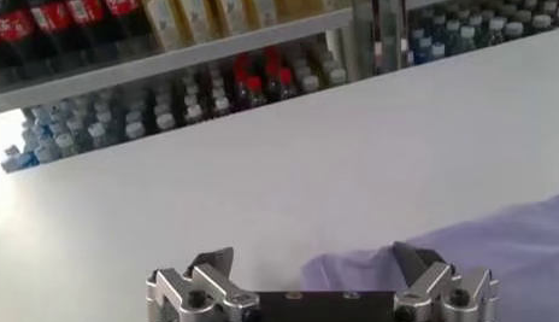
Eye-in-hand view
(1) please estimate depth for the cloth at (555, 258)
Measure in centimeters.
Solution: Roughly 20.2 centimeters
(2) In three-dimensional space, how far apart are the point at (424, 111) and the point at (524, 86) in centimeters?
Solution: Roughly 9.4 centimeters
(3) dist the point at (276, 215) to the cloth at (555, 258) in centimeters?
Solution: Roughly 16.2 centimeters
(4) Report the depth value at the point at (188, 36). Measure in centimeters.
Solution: Roughly 86.9 centimeters
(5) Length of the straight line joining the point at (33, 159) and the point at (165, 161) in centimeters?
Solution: Roughly 80.0 centimeters
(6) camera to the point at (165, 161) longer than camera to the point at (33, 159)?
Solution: No
